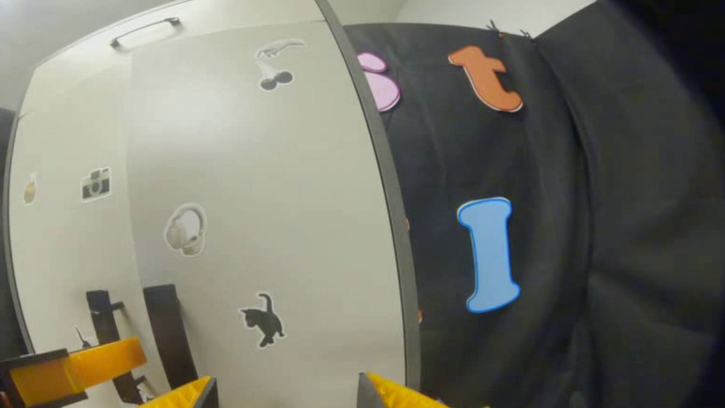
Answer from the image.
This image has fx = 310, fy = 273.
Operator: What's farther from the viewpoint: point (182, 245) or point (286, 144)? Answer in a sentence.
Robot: The farther one is point (286, 144).
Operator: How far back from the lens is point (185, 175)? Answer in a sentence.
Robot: The depth is 25.4 cm.
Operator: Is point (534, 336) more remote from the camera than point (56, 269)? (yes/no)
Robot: Yes
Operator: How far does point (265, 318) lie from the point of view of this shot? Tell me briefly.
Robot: 24.0 cm.
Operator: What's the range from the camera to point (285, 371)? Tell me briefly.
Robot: Close to 23.2 cm.
